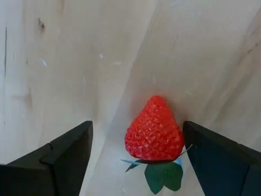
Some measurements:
**Question:** How much left-right adjustment before the fingers are lined up with the strawberry at pixel (153, 131)? Tell me briefly.
**Answer:** Estimate: 3 mm right.

**Question:** Range to the strawberry at pixel (153, 131)? Tell me briefly.
**Answer:** Roughly 86 mm.

